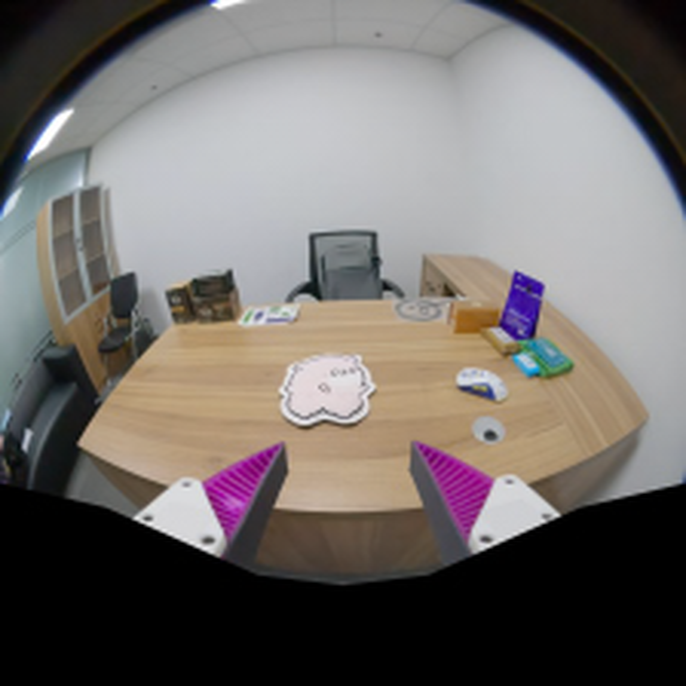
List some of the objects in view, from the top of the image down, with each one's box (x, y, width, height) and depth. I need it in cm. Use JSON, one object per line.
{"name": "black office chair", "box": [285, 230, 119, 73], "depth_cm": 146.6}
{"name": "blue packet", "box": [499, 273, 46, 67], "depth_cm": 63.6}
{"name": "black office chair", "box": [98, 273, 46, 113], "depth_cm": 162.7}
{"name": "brown small box", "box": [165, 282, 31, 43], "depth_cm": 82.5}
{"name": "brown small box", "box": [193, 288, 49, 37], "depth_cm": 84.8}
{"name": "gray cartoon mat", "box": [395, 297, 61, 25], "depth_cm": 88.1}
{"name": "brown small box", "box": [447, 300, 52, 34], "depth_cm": 70.7}
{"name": "white paper booklet", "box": [239, 303, 61, 25], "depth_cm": 89.5}
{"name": "brown small box", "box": [481, 328, 40, 27], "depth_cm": 63.9}
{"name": "green packet", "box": [521, 337, 52, 40], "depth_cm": 53.7}
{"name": "pink cartoon mat", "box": [279, 352, 98, 74], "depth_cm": 55.7}
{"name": "blue packet", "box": [511, 352, 28, 25], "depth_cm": 55.3}

